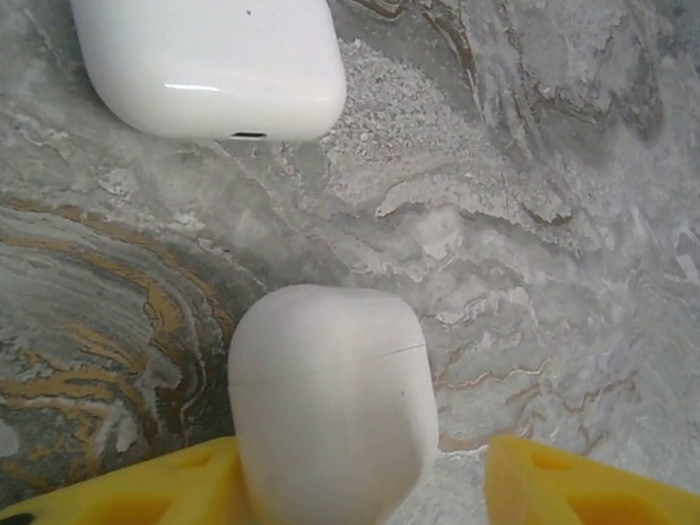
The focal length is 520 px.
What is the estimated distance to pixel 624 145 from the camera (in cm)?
29.3

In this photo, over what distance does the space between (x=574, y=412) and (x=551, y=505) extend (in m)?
0.137

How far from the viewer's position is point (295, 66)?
0.374ft

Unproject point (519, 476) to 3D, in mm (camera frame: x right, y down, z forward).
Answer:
(25, 31, 74)

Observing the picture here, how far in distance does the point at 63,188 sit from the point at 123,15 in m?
0.033

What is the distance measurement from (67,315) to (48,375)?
0.035 ft

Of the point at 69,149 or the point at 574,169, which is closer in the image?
the point at 69,149

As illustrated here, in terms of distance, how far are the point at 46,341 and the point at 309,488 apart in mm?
52

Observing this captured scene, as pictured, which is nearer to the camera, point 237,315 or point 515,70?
point 237,315

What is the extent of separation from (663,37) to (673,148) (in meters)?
0.129

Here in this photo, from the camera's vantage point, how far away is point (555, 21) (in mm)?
275

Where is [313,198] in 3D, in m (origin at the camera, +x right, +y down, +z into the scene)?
(-0.009, -0.017, 0.134)

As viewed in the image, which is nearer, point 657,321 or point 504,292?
point 504,292

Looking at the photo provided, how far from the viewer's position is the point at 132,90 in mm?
95

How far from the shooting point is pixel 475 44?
211 millimetres

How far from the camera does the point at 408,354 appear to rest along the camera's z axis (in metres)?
0.093

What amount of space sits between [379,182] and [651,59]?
1.111 ft

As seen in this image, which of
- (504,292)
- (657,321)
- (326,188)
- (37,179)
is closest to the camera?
(37,179)

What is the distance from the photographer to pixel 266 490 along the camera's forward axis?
7.6cm

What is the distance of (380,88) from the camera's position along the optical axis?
164mm

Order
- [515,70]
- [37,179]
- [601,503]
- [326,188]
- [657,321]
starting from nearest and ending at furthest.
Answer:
1. [601,503]
2. [37,179]
3. [326,188]
4. [515,70]
5. [657,321]

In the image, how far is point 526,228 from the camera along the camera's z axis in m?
0.199

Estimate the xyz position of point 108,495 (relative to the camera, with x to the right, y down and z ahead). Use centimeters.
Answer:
(-3.2, 3.1, 6.8)
